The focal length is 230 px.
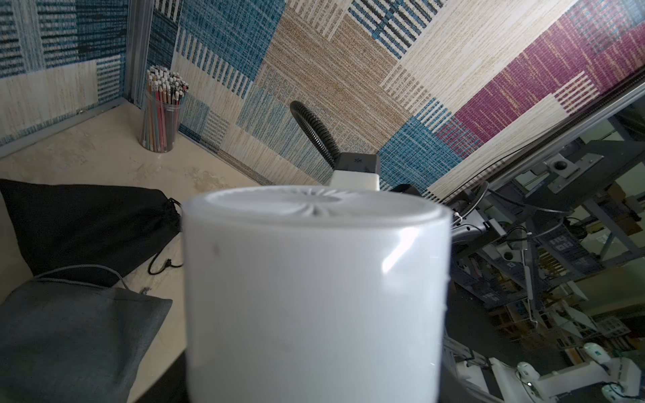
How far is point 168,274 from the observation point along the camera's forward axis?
45.0 cm

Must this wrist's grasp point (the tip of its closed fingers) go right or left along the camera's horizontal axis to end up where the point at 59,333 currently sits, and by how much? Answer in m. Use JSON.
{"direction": "left", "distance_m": 0.322}

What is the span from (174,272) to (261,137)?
0.42 m

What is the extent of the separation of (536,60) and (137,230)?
35.64 inches

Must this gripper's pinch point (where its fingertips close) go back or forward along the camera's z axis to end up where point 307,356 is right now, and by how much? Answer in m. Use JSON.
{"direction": "back", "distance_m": 0.045}

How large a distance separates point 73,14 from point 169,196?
0.37 meters

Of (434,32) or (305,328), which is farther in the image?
(434,32)

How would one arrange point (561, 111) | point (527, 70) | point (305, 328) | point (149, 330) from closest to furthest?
point (305, 328) → point (149, 330) → point (527, 70) → point (561, 111)

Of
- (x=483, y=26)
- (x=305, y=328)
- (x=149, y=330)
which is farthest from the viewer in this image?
(x=483, y=26)

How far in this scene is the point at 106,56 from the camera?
55.0 cm

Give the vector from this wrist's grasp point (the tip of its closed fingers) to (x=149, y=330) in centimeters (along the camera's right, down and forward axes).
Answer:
(-22.0, 12.1, 21.1)

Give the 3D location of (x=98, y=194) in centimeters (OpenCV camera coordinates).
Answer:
(-36.0, -0.2, 38.2)

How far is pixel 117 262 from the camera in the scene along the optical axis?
1.217 ft

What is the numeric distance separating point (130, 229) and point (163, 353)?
8.17 inches

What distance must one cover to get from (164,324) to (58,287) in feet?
0.52

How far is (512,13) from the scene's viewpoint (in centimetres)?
47.1

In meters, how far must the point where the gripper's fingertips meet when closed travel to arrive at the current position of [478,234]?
0.43

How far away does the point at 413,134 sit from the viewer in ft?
2.11

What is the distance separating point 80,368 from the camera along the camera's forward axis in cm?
27.6

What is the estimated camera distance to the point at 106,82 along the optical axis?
589 millimetres

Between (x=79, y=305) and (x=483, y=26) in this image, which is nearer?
(x=79, y=305)

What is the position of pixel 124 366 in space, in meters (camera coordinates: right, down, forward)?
(-0.240, 0.206, 0.290)

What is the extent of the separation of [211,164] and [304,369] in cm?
71.4

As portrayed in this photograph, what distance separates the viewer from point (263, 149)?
2.412 feet

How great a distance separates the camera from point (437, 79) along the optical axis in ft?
1.83

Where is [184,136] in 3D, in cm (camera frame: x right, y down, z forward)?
(-42.3, -18.5, 75.6)
